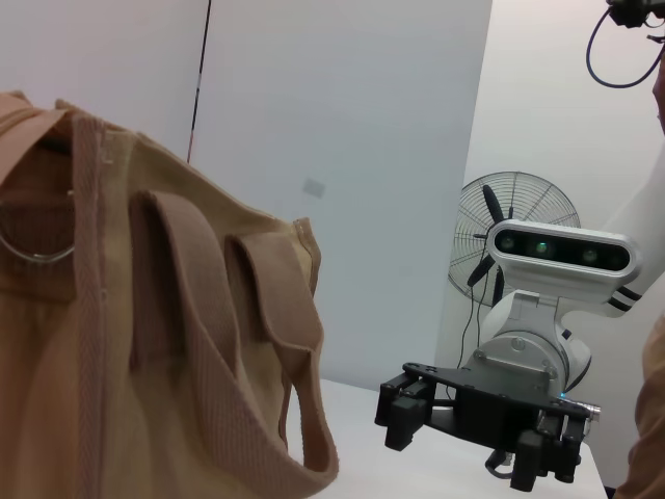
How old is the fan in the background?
Can't tell from the photo.
At what distance from the camera does the standing fan at (493, 203) appear?
About 239 cm
For this image, determine the depth of the point at (195, 117).
About 96 cm
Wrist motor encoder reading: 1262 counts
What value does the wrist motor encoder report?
The wrist motor encoder reads 1262 counts.
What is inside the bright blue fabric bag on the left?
The fabric item on the left is tan or brown, not bright blue, and its contents can't be seen.
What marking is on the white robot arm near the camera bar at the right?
It has dark stripes around it.
